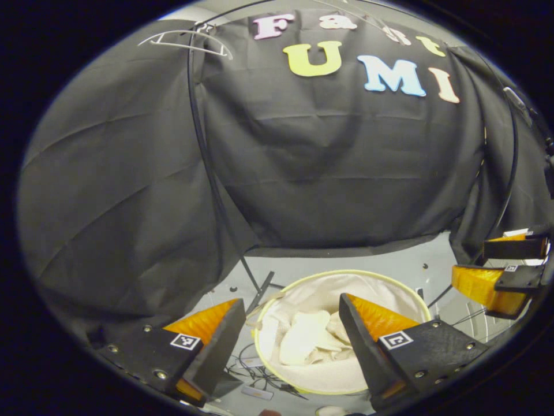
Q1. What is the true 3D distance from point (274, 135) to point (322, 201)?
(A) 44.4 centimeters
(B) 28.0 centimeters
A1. (A)

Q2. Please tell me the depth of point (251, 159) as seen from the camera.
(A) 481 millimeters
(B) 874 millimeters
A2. (B)

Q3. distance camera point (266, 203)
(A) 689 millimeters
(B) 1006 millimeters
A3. (B)

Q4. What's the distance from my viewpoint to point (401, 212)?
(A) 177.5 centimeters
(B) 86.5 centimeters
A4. (B)

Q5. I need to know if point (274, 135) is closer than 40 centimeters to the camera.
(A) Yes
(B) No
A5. (B)

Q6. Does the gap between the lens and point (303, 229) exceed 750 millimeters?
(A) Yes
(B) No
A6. (A)

